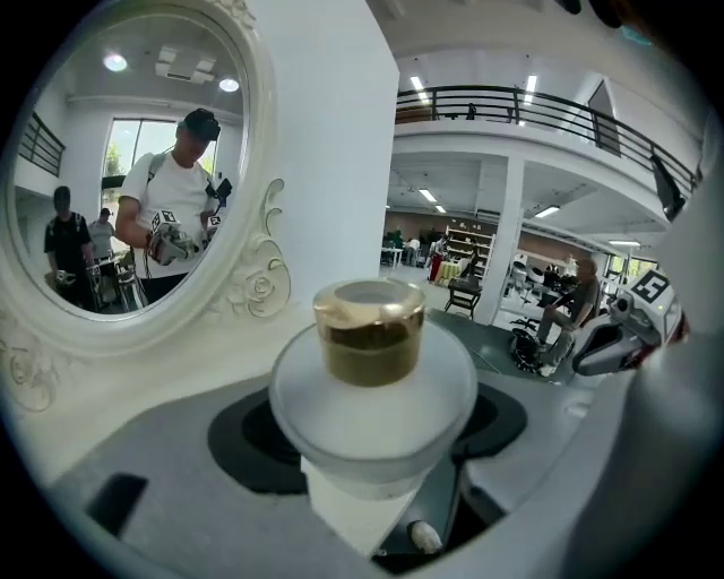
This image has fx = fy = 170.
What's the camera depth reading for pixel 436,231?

around 5.02 metres

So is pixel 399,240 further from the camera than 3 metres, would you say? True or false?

true

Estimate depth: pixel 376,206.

around 0.75 metres

